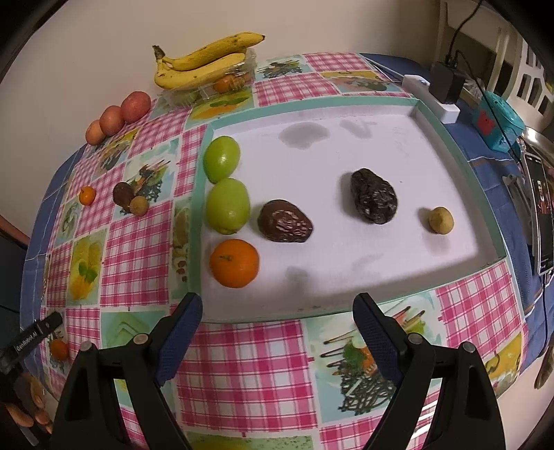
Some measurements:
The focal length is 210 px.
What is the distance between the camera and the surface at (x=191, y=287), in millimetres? 154 mm
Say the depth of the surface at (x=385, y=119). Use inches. 8.7 in
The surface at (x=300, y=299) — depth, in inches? 6.4 in
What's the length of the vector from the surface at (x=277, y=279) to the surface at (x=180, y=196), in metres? 0.152 m
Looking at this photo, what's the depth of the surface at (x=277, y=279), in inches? 6.7 in
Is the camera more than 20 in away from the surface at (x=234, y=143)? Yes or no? no
